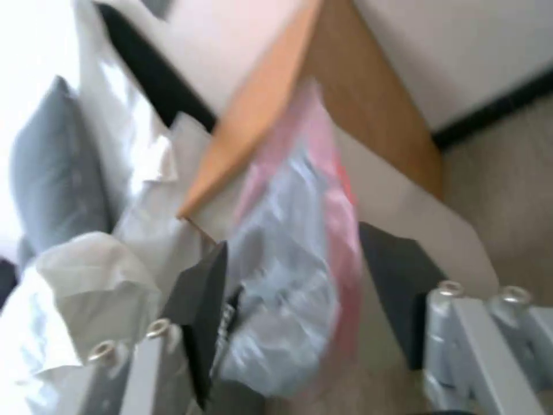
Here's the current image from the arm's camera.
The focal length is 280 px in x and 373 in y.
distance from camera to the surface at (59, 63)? ~726 millimetres
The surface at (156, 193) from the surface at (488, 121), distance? ~782 millimetres
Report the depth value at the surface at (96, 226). ~692 millimetres
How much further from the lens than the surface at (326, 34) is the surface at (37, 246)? ~217 millimetres
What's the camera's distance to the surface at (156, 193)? ~692 millimetres
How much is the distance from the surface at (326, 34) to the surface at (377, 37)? ~194 millimetres
